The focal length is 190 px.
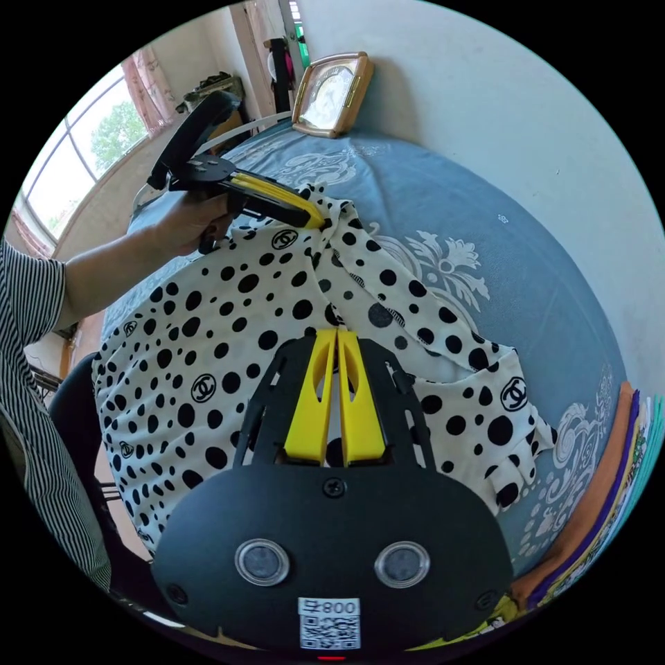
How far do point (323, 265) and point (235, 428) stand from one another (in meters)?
0.232

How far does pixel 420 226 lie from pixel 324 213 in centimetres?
15.5

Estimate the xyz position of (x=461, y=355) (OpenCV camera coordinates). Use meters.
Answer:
(0.141, 0.018, 0.187)

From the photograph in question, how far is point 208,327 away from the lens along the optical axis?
24.2 centimetres

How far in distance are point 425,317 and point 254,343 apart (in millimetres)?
206

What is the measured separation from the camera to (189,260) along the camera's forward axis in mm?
297

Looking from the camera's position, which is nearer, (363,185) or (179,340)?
(179,340)

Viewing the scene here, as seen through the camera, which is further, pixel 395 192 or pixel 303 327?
pixel 395 192

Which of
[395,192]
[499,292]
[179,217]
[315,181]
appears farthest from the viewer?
[315,181]

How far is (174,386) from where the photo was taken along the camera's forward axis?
21.5cm

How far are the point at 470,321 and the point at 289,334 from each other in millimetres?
222

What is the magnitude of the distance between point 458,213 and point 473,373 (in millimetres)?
292

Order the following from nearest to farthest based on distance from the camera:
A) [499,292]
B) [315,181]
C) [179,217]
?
[179,217] → [499,292] → [315,181]

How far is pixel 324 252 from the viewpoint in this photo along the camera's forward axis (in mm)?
263

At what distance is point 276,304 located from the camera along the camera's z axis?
23.9 centimetres

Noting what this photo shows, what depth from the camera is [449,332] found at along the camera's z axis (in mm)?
198

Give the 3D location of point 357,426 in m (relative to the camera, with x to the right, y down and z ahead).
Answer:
(0.009, 0.033, 0.068)

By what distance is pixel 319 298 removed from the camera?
228 mm

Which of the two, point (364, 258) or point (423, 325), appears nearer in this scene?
point (423, 325)

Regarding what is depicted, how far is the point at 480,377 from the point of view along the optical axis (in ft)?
0.540

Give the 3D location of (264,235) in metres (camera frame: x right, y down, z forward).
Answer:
(-0.108, -0.160, 0.269)

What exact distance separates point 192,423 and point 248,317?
157 mm

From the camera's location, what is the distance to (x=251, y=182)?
0.186 m
